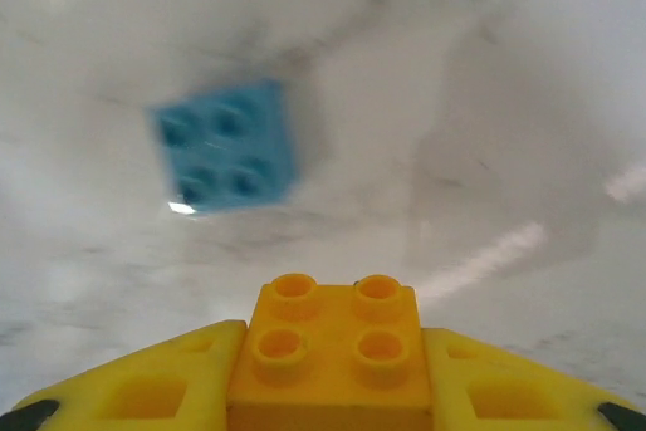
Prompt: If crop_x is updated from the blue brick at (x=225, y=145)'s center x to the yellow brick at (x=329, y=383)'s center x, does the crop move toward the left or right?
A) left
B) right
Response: B) right

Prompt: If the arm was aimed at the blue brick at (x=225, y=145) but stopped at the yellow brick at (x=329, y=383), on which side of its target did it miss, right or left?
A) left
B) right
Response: B) right

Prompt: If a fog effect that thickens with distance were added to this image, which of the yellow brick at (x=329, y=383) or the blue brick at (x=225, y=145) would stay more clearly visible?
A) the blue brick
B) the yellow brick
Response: B) the yellow brick

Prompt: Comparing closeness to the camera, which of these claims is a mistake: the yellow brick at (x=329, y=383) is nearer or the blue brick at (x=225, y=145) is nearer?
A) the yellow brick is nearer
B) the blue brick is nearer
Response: B) the blue brick is nearer

